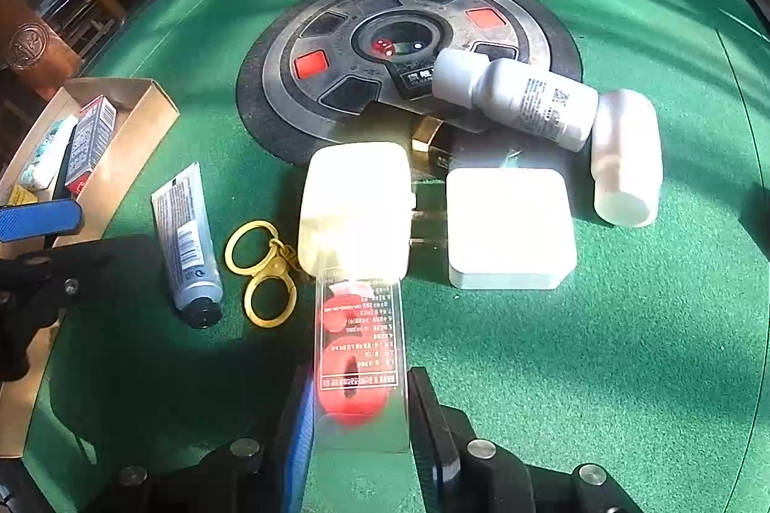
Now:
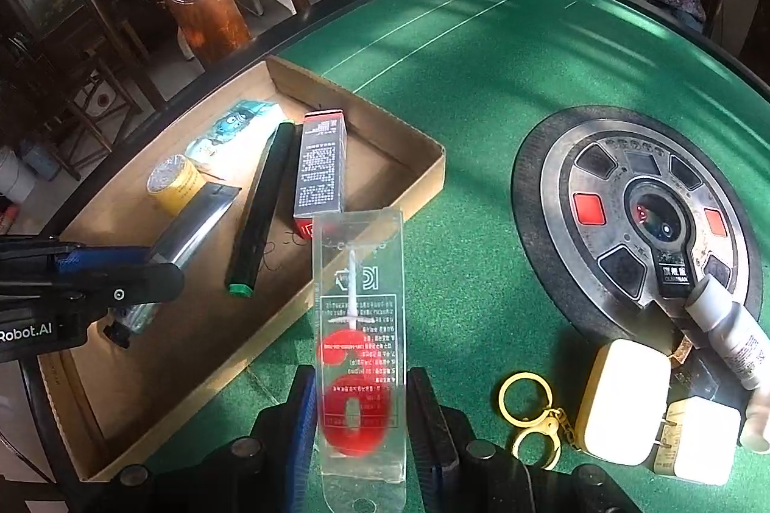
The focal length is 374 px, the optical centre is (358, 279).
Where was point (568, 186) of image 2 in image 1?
[290, 57]
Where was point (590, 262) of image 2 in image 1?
[310, 105]
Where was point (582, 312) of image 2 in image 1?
[303, 150]
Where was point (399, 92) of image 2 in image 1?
[161, 60]
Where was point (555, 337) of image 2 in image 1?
[277, 182]
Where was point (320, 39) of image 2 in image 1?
[115, 49]
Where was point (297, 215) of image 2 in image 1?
[67, 183]
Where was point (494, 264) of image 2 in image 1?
[218, 149]
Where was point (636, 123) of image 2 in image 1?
out of view
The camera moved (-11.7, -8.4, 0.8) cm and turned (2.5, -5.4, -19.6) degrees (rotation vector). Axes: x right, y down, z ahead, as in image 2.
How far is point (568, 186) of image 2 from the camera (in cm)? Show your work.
In image 1: (290, 57)
Lens distortion: too large to triangulate
Estimated depth ≈ 22.3 cm
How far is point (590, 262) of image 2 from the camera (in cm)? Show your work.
In image 1: (310, 105)
Lens distortion: too large to triangulate
Estimated depth ≈ 19.9 cm
